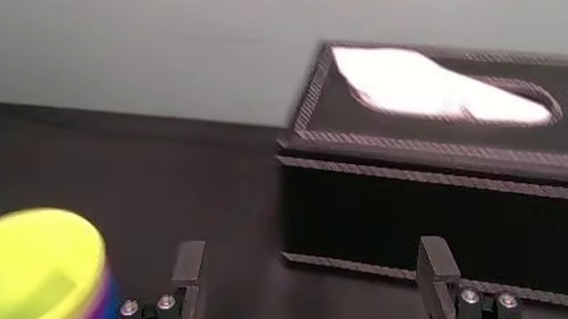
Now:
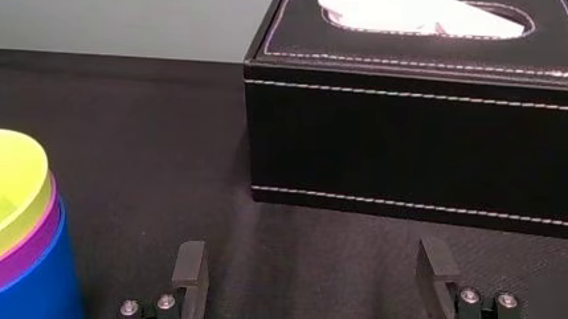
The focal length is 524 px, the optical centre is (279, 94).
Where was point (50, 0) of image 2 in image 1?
[94, 51]
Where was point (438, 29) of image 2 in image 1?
[465, 112]
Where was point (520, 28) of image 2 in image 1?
[545, 111]
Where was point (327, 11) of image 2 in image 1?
[356, 90]
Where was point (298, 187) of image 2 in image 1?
[329, 258]
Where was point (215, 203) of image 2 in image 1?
[249, 269]
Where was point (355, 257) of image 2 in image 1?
out of view
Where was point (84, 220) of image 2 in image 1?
[126, 283]
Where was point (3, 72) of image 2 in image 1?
[53, 130]
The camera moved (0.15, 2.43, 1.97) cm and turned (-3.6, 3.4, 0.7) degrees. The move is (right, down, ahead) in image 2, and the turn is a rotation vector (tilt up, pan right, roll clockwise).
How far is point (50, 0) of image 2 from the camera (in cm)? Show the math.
In image 1: (94, 51)
Lens distortion: small
Without the rotation = (94, 51) rotated by (3.6, -3.4, -0.7) degrees = (56, 19)
Disparity in y = 19 - 0 = 19 px
Pixels from centre = 19 - 94 = -75 px
Depth = (focal length * move down - pixels from centre * move ahead) / disparity = (524 * 2.43 - (-75) * 1.97) / 19 = (1273.32 - (-147.75)) / 19 = 1421.07 / 19 = 74.8 cm
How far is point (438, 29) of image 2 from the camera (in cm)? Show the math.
In image 1: (465, 112)
Lens distortion: small
Without the rotation = (465, 112) rotated by (3.6, -3.4, -0.7) degrees = (431, 77)
Disparity in y = 77 - 29 = 48 px
Pixels from centre = 77 - 94 = -17 px
Depth = (focal length * move down - pixels from centre * move ahead) / disparity = (524 * 2.43 - (-17) * 1.97) / 48 = (1273.32 - (-33.49)) / 48 = 1306.81 / 48 = 27.2 cm
